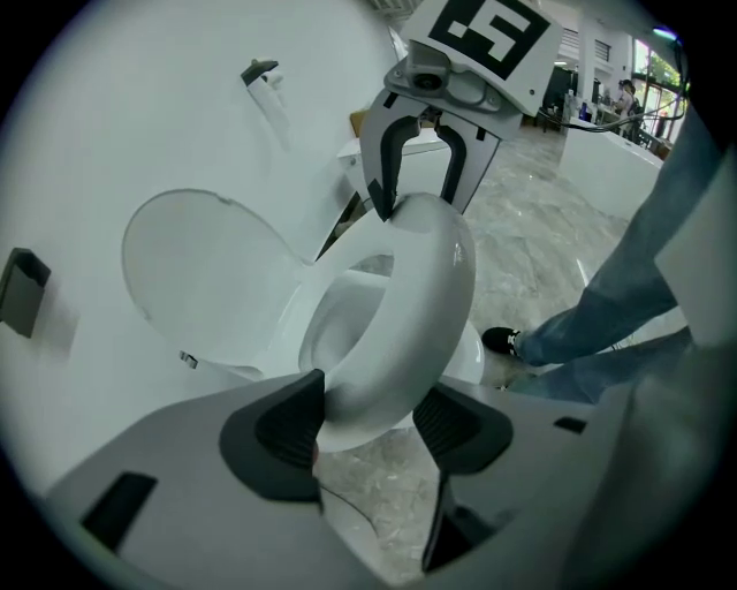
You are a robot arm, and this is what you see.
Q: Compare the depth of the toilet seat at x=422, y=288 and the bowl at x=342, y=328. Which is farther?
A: The bowl.
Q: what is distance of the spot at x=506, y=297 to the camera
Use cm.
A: 65.9 cm.
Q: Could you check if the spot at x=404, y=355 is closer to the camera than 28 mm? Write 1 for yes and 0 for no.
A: 0
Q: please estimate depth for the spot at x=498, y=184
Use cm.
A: 103.5 cm.
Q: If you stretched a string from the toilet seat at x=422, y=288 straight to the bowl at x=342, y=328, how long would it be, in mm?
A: 479 mm.
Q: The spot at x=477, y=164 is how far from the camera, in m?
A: 0.101 m.
